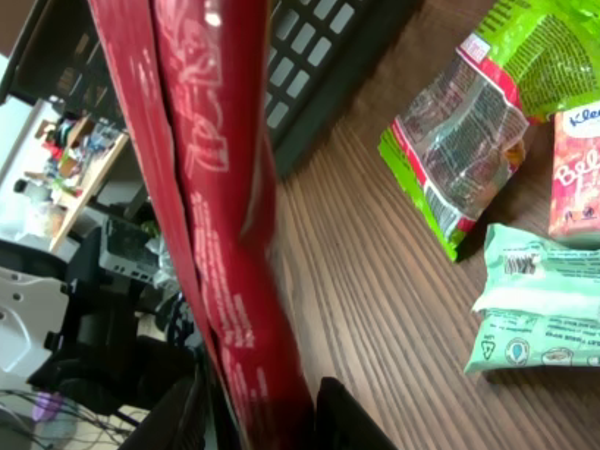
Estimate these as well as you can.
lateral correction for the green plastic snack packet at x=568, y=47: 0.158 m right
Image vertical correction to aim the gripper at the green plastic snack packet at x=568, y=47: Up
